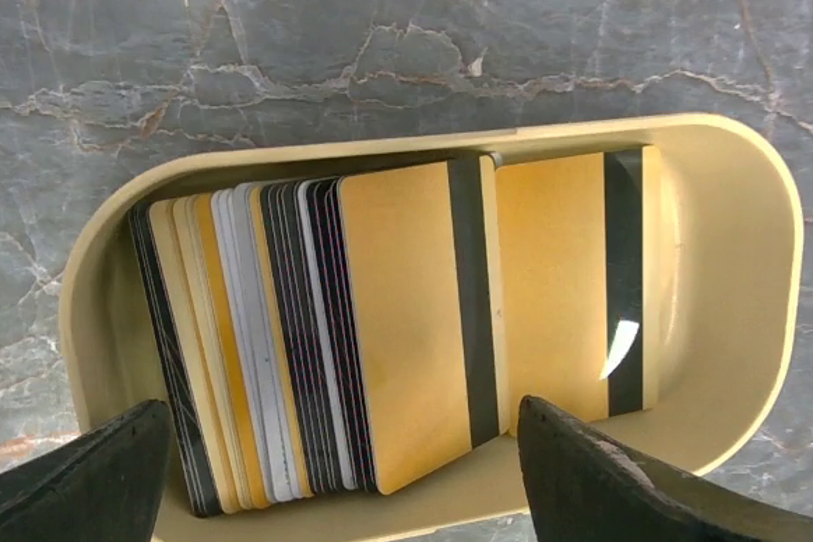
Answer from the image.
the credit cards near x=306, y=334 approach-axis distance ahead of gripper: 2.0 cm
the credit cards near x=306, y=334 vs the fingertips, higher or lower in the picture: higher
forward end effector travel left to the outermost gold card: 2.3 cm
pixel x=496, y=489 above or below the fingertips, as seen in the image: below
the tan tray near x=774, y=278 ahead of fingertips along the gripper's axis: 3.7 cm
